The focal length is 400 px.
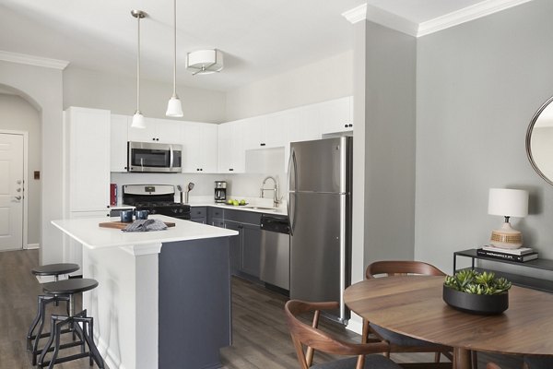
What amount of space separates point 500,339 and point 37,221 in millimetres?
7837

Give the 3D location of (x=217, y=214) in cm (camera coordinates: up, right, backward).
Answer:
(-42, -82, -562)

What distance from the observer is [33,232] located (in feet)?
24.1

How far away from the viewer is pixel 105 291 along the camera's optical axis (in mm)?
2920

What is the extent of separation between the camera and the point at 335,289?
3662 mm

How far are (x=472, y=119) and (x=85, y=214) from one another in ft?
14.4

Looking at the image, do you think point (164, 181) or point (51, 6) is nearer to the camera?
point (51, 6)

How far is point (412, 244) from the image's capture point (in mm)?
3828

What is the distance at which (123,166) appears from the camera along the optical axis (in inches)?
214

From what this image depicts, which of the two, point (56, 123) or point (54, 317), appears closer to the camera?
point (54, 317)

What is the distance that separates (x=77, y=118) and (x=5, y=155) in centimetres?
314

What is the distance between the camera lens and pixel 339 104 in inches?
158

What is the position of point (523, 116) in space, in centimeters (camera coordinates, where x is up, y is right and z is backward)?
(52, 190, -310)

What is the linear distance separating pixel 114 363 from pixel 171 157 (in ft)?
11.5

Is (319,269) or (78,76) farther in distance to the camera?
(78,76)

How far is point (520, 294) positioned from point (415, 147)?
80.6 inches

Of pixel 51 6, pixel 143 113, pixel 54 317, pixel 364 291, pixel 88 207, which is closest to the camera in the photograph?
pixel 364 291

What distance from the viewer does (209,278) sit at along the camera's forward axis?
2723mm

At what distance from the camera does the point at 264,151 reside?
18.8ft

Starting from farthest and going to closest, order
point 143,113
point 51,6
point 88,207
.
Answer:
1. point 143,113
2. point 88,207
3. point 51,6

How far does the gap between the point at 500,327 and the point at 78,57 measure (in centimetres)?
512

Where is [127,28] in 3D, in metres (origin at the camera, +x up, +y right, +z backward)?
(1.52, -1.45, -3.92)

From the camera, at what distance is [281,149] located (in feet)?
17.9
